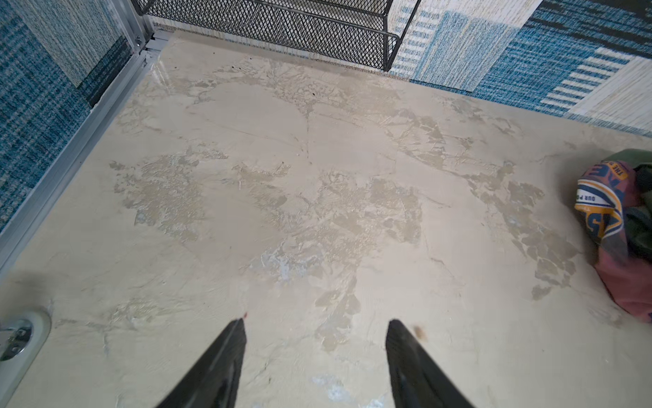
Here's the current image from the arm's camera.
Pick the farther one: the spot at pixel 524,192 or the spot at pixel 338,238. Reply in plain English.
Looks like the spot at pixel 524,192.
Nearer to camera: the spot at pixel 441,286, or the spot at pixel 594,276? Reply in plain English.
The spot at pixel 441,286 is in front.
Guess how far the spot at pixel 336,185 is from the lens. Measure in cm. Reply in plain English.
Estimated at 31.9 cm.
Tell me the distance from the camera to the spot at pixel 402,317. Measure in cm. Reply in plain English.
About 26.3 cm from the camera.
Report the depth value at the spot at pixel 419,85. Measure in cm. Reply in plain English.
Close to 44.8 cm.
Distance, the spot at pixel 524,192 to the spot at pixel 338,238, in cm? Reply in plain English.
roughly 30.7 cm
